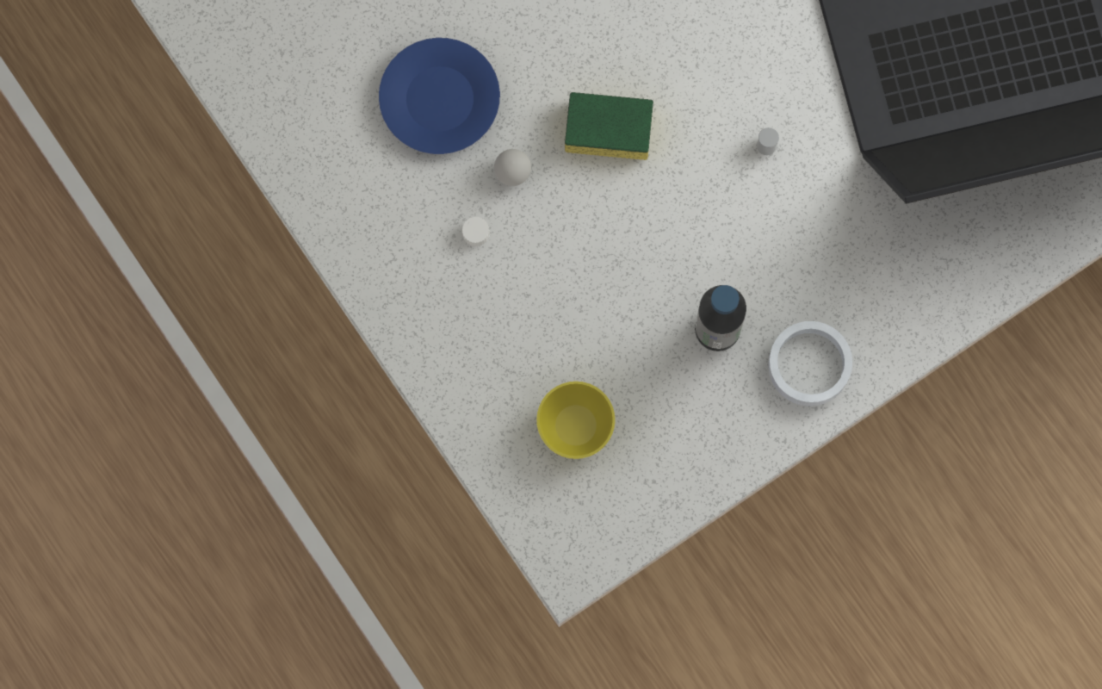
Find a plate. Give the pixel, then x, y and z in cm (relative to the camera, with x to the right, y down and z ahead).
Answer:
(439, 96), at (-13.0, -28.9, 329.9)

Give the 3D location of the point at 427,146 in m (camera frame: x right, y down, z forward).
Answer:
(-0.143, -0.228, 3.275)

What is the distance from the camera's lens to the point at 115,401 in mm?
4076

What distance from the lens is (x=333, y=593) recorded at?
13.180 feet

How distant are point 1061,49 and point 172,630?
152.8cm

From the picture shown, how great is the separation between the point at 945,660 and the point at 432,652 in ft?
2.371

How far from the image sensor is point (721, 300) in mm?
3090

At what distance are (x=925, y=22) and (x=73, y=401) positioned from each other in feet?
4.715

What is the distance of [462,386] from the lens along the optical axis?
3.231m

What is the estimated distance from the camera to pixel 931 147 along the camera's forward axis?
3.227 m

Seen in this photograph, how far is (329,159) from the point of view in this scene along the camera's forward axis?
3.288 m

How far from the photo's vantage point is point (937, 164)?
3.160 meters

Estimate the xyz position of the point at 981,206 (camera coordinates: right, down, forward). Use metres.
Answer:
(0.497, -0.159, 3.272)

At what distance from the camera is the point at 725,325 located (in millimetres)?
3122

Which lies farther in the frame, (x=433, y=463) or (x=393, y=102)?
(x=433, y=463)

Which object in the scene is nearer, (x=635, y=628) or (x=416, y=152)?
(x=416, y=152)

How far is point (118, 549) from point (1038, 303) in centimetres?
136.7

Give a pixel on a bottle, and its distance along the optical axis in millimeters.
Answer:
(720, 318), 3112 millimeters
